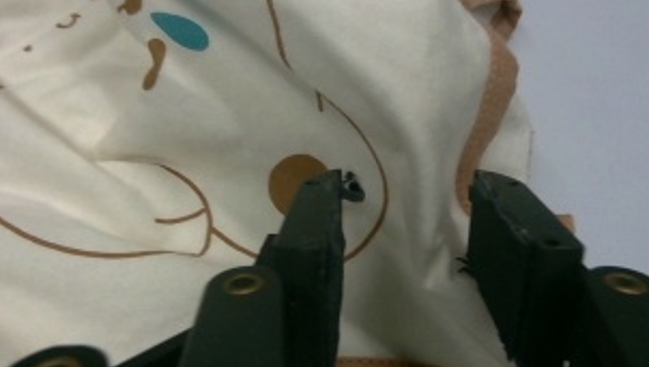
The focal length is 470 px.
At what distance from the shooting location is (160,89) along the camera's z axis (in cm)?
14.4

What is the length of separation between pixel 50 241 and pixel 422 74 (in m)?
0.096

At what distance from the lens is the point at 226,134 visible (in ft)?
0.457

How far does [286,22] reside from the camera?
125mm

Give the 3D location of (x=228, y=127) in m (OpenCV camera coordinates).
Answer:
(-0.028, -0.016, 0.140)

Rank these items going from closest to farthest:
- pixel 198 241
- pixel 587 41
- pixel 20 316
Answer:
pixel 20 316 < pixel 198 241 < pixel 587 41

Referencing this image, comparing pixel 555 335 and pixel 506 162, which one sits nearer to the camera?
pixel 555 335

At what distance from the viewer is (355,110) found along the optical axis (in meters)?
0.122

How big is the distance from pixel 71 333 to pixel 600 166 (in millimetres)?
163

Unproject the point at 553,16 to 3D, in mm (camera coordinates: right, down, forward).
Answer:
(95, -70, 185)

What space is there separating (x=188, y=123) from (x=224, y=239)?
0.122 ft

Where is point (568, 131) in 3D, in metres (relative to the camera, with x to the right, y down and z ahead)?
(0.088, -0.019, 0.160)

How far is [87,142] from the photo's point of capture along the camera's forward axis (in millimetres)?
138

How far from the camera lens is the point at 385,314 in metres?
0.112

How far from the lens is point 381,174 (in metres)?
0.120

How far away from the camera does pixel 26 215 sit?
0.120 m

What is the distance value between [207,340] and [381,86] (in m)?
0.073

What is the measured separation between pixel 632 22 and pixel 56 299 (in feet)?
0.741

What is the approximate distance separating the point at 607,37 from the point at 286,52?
13.9 centimetres

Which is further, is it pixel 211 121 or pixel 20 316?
pixel 211 121

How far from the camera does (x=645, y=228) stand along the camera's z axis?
0.146 m

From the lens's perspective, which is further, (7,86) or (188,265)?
(7,86)

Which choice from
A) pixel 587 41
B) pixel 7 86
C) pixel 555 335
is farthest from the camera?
pixel 587 41
